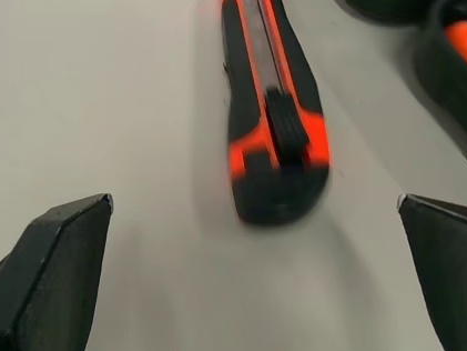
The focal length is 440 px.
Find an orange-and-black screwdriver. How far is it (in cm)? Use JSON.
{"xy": [280, 153], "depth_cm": 15.7}
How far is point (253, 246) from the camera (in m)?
0.150
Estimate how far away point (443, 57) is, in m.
0.171
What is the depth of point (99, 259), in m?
0.097
